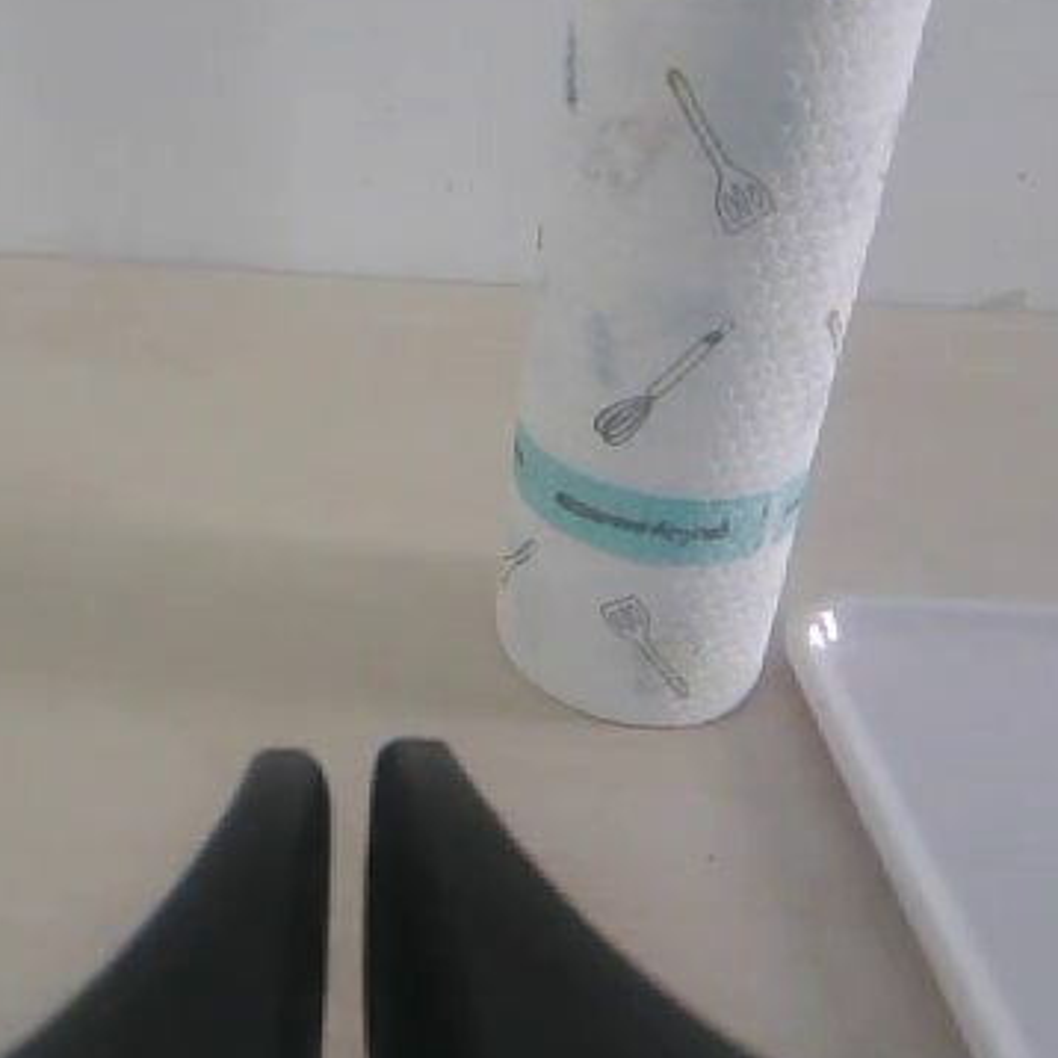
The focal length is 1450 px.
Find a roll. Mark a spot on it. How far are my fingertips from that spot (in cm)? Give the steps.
Where the fingertips would meet: at (369, 915), depth ≈ 12.0 cm
Roll: at (746, 31), depth ≈ 31.2 cm
Forward = object depth − fingertip depth = 31.2 − 12.0 = 19.2 cm
Right of the fingertips ≈ 8.3 cm
Down from the fingertips ≈ -13.8 cm
Distance = √(forward² + right² + down²) = √(19.2² + 8.3² + (-13.8)²) = 25.1 cm
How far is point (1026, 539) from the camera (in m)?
0.524
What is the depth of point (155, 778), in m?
0.391
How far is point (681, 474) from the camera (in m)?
0.374
